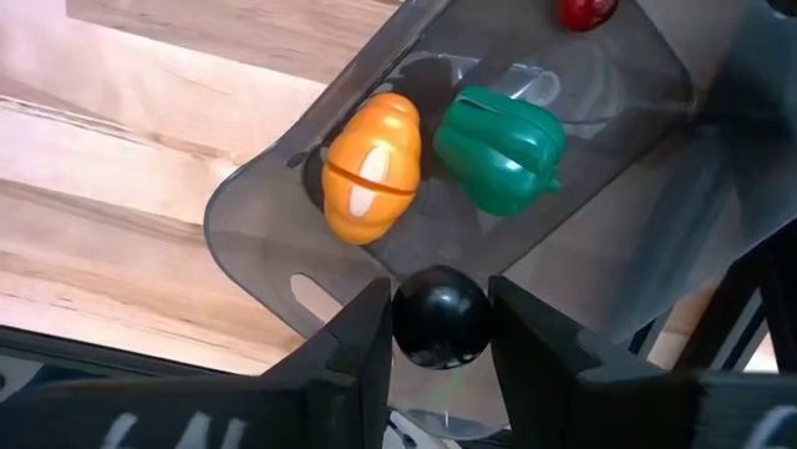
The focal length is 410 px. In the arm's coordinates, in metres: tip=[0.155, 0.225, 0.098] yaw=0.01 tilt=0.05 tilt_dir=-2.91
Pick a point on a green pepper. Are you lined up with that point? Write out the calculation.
Green pepper: at (499, 137)
Spot straight below the gripper: (445, 293)
Error right in the picture ≈ 0.023 m
Error up in the picture ≈ 0.031 m
Picture right, in the arm's axes = (cos(yaw), sin(yaw)) = (cos(0.01), sin(0.01)) = (1.000, 0.010)
Picture up, in the arm's axes = (-sin(yaw), cos(yaw)) = (-0.010, 1.000)
Move = error right × picture right + error up × picture up = 0.023 × (1.000, 0.010) + 0.031 × (-0.010, 1.000) = (0.023, 0.031) m
Goal = tip + move = (0.155, 0.225) + (0.023, 0.031) = (0.178, 0.256) m
Length of the move = √(0.023² + 0.031²) = 0.039 m
Lined up (within 0.02 m)? 0.039 ≥ 0.02, so no
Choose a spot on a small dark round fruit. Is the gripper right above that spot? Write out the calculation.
Small dark round fruit: at (441, 303)
Spot straight below the gripper: (445, 293)
Error right in the picture ≈ -0.002 m
Error up in the picture ≈ 0.007 m (measured parallel to the ground, though from here the point appears below the landing spot)
Picture right, in the arm's axes = (cos(yaw), sin(yaw)) = (cos(0.01), sin(0.01)) = (1.000, 0.010)
Picture up, in the arm's axes = (-sin(yaw), cos(yaw)) = (-0.010, 1.000)
Move = error right × picture right + error up × picture up = -0.002 × (1.000, 0.010) + 0.007 × (-0.010, 1.000) = (-0.002, 0.007) m
Goal = tip + move = (0.155, 0.225) + (-0.002, 0.007) = (0.153, 0.232) m
Length of the move = √((-0.002)² + 0.007²) = 0.007 m
Lined up (within 0.02 m)? 0.007 < 0.02, so yes
